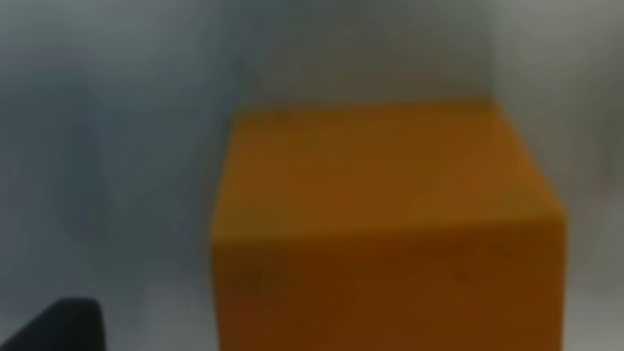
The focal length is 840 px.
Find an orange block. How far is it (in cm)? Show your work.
Location: (390, 238)
Edge pixels: (214, 274), (563, 274)
Span in pixels = 563 - 214 = 349 px
True span: about 4.0 cm
Distance from the camera = focal length * true span / span in pixels = 840 * 4.0 / 349 = 9.6 cm
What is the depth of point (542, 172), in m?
0.136
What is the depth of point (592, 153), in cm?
13.6
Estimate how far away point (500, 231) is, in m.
0.096
